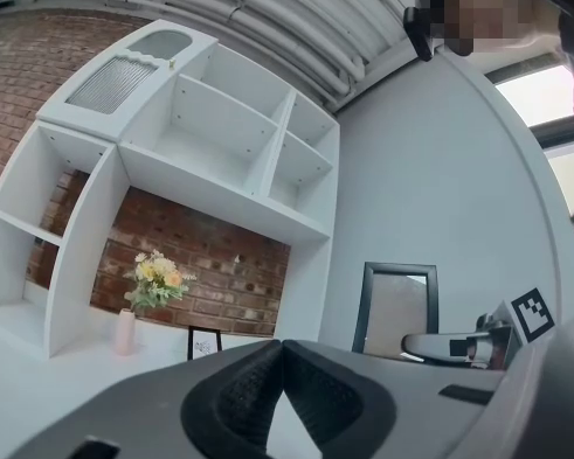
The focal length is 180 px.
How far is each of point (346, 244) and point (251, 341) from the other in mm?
688

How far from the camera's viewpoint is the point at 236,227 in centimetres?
75.2

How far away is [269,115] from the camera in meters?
0.84

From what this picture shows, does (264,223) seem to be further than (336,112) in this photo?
No

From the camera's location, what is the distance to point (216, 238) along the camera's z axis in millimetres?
691

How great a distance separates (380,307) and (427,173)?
31.39 inches

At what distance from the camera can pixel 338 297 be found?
2.819ft

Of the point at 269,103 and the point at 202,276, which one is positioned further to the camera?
the point at 269,103

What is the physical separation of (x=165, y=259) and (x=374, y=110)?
156.1 cm

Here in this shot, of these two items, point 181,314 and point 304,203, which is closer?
point 181,314

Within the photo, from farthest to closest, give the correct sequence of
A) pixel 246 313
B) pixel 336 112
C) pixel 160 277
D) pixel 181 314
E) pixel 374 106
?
pixel 336 112
pixel 374 106
pixel 246 313
pixel 181 314
pixel 160 277

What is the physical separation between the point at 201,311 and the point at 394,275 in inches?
25.83

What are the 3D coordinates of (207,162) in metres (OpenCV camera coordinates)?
(-0.312, -0.272, 0.653)

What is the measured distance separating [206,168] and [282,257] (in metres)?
0.53

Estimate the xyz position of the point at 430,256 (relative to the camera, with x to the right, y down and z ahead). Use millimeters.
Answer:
(559, 90, 577)

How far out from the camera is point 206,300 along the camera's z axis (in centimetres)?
61.2

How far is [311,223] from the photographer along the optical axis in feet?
1.91

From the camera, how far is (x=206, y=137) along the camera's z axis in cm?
66.0

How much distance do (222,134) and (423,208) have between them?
886 millimetres

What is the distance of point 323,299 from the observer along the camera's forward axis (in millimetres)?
549

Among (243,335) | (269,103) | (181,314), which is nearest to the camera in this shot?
(181,314)

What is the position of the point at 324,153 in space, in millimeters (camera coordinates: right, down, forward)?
(181, -370, 828)

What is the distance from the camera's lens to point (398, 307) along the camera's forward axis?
0.681ft
